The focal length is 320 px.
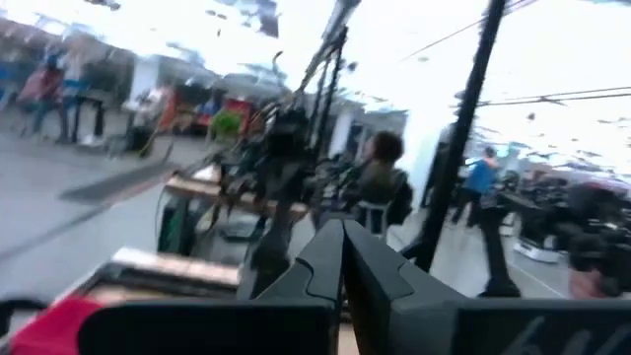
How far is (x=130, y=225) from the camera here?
3029 millimetres

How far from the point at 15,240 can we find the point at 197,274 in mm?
2487

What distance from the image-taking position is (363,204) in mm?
2976

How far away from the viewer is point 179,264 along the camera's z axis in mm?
860

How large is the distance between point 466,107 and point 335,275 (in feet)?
2.499

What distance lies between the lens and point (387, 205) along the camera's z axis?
302.1 cm

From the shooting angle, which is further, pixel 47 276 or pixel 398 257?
pixel 47 276

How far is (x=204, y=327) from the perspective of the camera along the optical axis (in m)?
0.035

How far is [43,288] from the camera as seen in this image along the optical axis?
194.4 cm

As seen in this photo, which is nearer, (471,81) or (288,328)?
(288,328)

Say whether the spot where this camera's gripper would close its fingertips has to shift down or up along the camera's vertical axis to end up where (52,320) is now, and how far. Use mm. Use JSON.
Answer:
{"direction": "down", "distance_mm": 212}

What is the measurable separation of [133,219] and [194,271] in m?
2.772

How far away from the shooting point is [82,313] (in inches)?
21.76

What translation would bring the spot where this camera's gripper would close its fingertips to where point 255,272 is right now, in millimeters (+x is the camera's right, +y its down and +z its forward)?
(-157, 201, 649)

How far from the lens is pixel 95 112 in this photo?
4887 mm

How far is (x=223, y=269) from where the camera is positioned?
2.925 ft

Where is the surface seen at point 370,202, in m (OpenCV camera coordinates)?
(0.491, 0.210, 2.978)

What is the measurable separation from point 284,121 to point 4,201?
3.665 metres

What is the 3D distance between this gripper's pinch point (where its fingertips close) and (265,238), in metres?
0.670

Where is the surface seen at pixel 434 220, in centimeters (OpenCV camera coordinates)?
(28.1, 9.7, 76.5)

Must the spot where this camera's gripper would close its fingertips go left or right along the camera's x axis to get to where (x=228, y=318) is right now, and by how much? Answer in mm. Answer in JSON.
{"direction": "left", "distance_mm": 20}

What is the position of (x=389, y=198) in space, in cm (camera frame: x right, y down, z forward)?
(68.3, 17.5, 301.5)

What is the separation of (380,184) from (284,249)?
2.308 meters

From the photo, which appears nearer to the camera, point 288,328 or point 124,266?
point 288,328

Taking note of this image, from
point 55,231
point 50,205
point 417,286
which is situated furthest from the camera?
point 50,205

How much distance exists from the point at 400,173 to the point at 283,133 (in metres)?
2.708

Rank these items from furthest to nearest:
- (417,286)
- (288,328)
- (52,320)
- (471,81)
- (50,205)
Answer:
(50,205) > (471,81) > (52,320) > (417,286) > (288,328)
